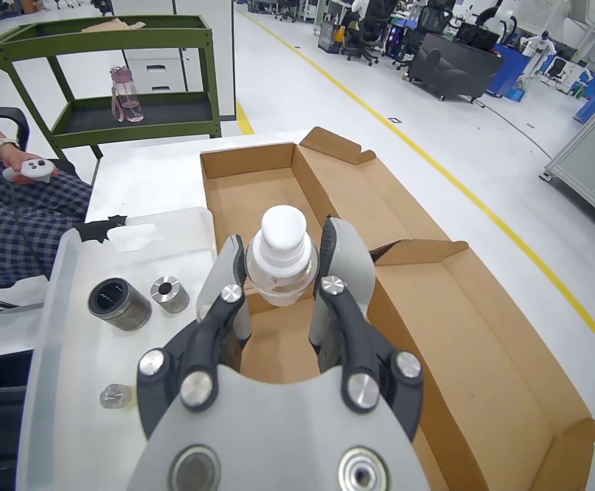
1. Distance from camera: which is greater, the green cart near (111, 40) or the small metal nut near (114, 395)?
Checking the green cart near (111, 40) against the small metal nut near (114, 395), the farther from the camera turns out to be the green cart.
2. Depth estimate for point (282, 54), please. (in millimetres)
The camera depth at point (282, 54) is 3208 mm.
3. From the small metal nut near (114, 395), how far is point (332, 79), in millimetres?
The small metal nut near (114, 395) and point (332, 79) sit about 3447 mm from each other.
